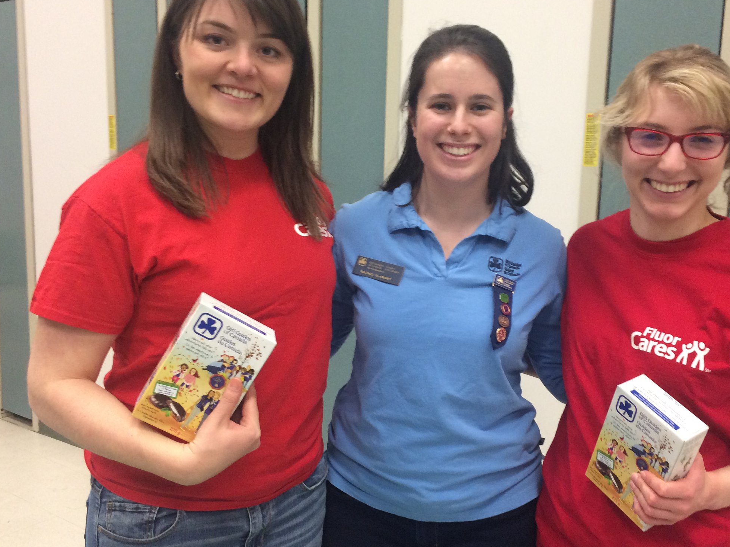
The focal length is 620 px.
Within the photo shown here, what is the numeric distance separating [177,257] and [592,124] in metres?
1.41

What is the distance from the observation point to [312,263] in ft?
3.79

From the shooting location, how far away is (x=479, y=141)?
121 cm

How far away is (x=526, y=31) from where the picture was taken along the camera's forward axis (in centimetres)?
199

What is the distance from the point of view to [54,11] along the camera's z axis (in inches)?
132

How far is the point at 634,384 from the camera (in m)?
0.93

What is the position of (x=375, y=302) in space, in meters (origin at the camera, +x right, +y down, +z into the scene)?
(0.02, 0.06, 1.21)

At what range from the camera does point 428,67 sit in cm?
125

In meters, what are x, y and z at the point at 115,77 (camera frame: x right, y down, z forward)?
(-1.22, -0.96, 3.14)

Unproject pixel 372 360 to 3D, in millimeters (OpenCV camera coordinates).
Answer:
(16, 169, 1216)

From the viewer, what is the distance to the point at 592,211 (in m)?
1.93

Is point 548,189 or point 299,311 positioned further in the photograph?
point 548,189

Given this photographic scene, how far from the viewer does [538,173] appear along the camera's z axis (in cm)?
204

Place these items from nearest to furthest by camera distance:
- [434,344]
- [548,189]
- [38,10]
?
[434,344] → [548,189] → [38,10]

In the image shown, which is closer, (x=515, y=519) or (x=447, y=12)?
(x=515, y=519)

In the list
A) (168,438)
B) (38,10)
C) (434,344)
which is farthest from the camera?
(38,10)

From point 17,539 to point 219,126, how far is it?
7.69ft

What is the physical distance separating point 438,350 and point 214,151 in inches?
21.6

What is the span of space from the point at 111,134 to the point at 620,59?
2.45 m

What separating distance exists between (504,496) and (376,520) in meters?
0.25

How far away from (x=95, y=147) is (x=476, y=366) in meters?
2.80

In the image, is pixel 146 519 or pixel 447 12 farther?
pixel 447 12

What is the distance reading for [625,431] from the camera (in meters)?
0.94
